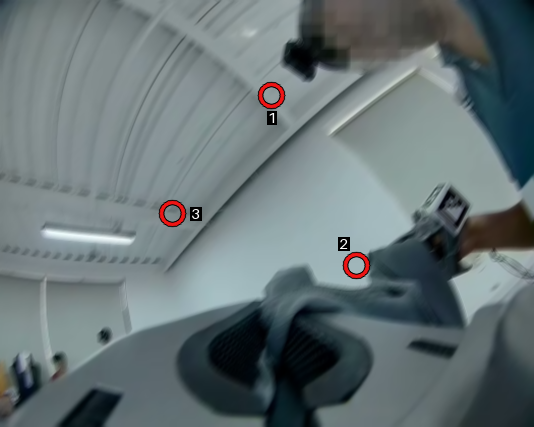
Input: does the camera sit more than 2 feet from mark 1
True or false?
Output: true
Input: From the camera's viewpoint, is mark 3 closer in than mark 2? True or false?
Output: false
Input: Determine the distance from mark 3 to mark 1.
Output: 6.1 feet
